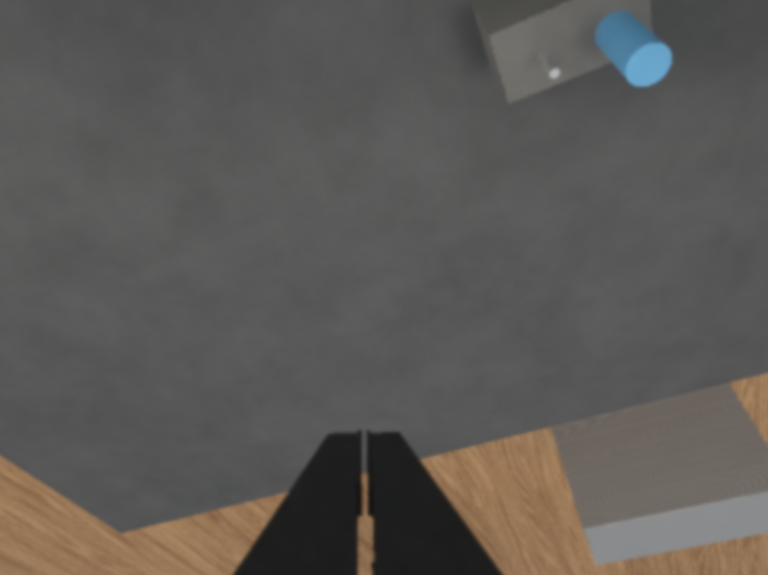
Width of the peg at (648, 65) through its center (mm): 20 mm
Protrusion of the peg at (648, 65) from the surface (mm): 42 mm
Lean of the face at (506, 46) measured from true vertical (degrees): 90°
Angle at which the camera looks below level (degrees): 47°
